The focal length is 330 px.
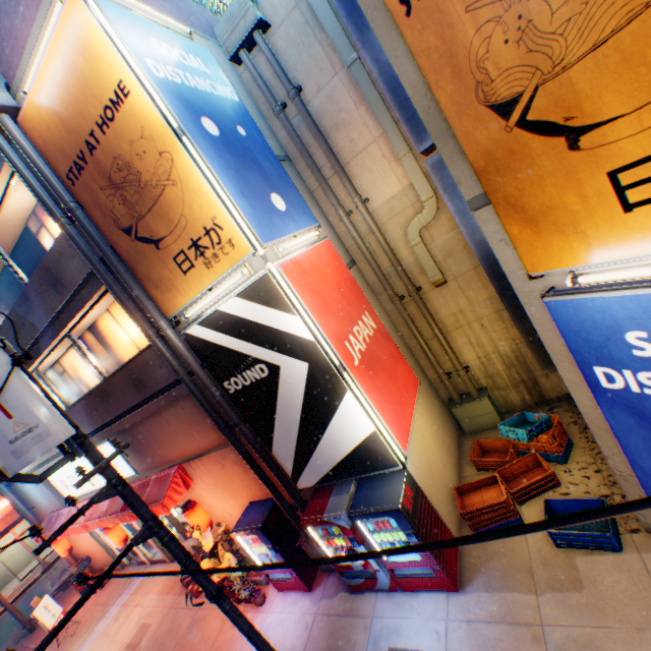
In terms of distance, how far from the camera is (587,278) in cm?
320

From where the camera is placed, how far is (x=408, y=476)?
20.2ft

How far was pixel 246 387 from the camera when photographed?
6594 millimetres

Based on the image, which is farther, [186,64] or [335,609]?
[335,609]

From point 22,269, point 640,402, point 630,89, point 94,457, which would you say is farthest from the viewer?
point 22,269

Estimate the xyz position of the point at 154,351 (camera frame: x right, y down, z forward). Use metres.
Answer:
(-3.93, 0.59, 7.46)

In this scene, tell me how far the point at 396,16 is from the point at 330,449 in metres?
6.44

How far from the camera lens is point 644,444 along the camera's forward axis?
3832mm

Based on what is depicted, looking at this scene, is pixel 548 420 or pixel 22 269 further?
pixel 22 269

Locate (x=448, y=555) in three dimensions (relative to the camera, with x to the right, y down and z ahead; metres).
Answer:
(2.29, 4.30, 6.08)

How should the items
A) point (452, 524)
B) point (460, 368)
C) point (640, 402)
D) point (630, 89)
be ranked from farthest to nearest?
1. point (460, 368)
2. point (452, 524)
3. point (640, 402)
4. point (630, 89)

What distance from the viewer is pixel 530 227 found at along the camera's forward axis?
3.38 metres

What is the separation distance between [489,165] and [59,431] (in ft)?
20.0

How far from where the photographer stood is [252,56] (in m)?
7.50

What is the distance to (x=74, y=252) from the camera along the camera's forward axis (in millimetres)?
7031

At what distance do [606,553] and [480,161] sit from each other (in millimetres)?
6212

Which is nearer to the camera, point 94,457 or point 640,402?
point 640,402

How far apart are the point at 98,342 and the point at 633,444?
478 inches

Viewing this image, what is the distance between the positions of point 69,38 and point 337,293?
5.80 meters

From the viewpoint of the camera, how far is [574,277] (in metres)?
3.33

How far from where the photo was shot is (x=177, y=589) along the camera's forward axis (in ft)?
35.1

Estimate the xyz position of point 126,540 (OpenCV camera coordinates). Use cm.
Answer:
(-692, 749, 1133)

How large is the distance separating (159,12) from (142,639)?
15.7 metres
